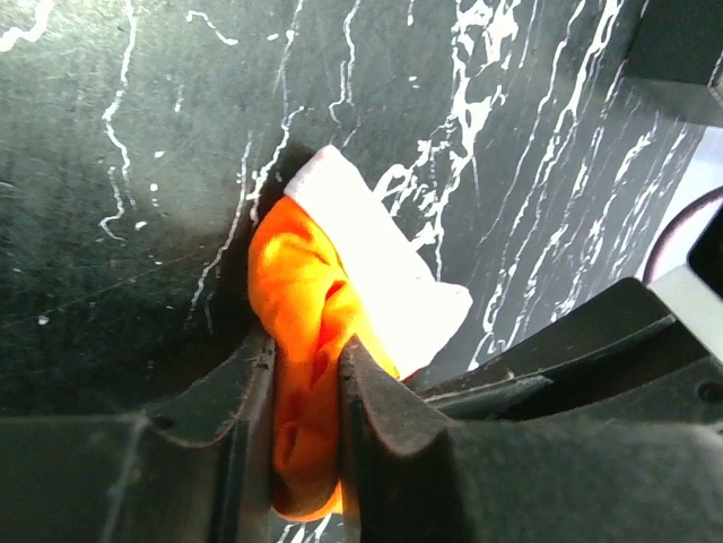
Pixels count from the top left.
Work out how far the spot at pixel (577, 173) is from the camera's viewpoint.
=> About 31.8 cm from the camera.
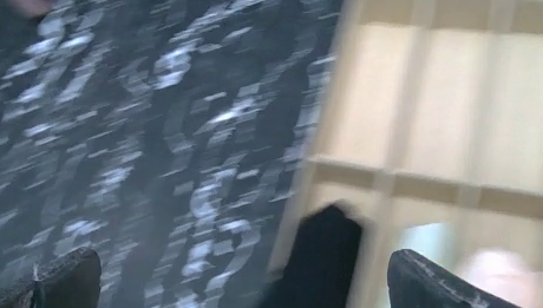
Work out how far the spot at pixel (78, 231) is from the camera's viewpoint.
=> About 46.1 cm from the camera.
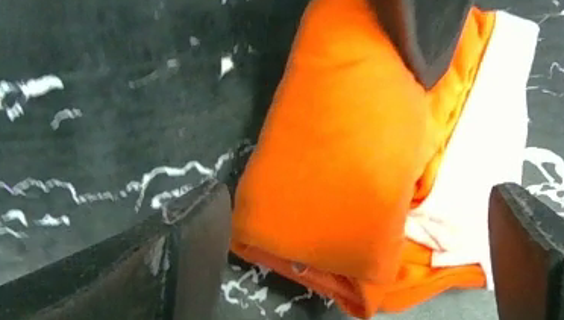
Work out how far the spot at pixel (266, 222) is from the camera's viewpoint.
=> About 18.6 cm from the camera.
